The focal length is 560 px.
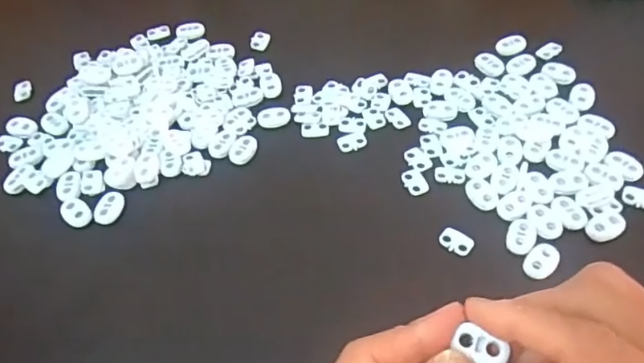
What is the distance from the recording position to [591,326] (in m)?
0.192

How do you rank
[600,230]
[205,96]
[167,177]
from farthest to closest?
[205,96] > [167,177] > [600,230]

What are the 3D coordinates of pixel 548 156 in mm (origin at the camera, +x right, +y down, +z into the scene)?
(141, -16, 353)

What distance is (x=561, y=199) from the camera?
0.332m

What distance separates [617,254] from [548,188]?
0.171 feet

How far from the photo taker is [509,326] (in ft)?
0.675

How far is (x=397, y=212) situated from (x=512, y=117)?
0.106m

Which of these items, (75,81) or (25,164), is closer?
(25,164)

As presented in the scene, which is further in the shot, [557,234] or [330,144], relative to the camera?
[330,144]

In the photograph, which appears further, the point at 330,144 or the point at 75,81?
the point at 75,81

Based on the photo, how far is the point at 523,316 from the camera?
203 mm

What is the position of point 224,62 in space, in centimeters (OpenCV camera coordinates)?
(-7.4, -9.1, 43.0)

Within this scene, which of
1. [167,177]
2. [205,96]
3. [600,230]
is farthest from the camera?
[205,96]

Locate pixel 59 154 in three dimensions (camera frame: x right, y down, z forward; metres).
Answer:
(-0.179, -0.018, 0.384)

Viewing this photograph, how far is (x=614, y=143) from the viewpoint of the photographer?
35.8 cm

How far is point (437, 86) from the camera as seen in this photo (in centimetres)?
39.9

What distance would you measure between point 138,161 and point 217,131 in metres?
0.055

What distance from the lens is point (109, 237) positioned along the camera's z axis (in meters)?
0.349

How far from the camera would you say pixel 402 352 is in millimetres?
209

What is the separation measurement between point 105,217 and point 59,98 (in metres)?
0.119

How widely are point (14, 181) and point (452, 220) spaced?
0.281m

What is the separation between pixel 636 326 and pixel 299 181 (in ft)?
0.707

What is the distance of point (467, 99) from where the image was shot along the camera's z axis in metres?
0.385
